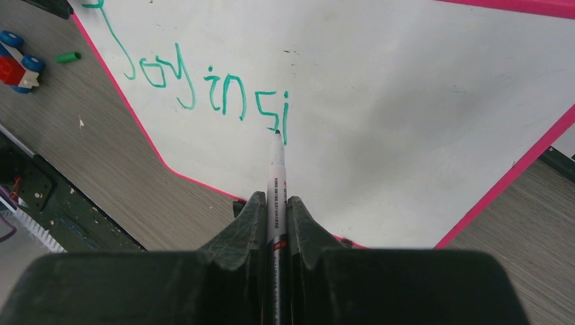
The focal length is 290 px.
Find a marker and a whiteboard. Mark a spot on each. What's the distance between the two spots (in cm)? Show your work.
Marker: pixel (276, 299), depth ≈ 9.3 cm
Whiteboard: pixel (412, 91), depth ≈ 17.0 cm
Difference across the image ≈ 11.6 cm
Depth difference = 17.0 − 9.3 = 7.7 cm
Distance = √(difference across the image² + depth difference²) = √(11.6² + 7.7²) = 13.9 cm
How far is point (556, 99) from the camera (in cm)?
14.2
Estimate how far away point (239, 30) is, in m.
0.185
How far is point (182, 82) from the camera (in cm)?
24.9
